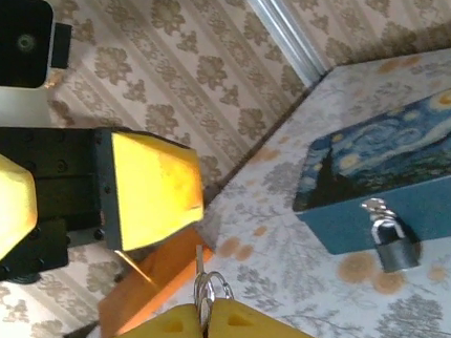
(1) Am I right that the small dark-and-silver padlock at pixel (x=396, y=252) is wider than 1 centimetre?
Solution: yes
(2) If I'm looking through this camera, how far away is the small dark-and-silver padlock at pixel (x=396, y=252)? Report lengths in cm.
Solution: approximately 37.4 centimetres
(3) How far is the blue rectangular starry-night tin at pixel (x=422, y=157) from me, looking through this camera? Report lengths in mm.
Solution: approximately 365 millimetres
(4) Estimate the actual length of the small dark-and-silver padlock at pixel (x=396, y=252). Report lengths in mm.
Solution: approximately 68 millimetres
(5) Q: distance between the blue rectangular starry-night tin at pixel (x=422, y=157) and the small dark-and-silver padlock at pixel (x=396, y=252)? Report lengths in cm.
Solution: approximately 8.9 centimetres
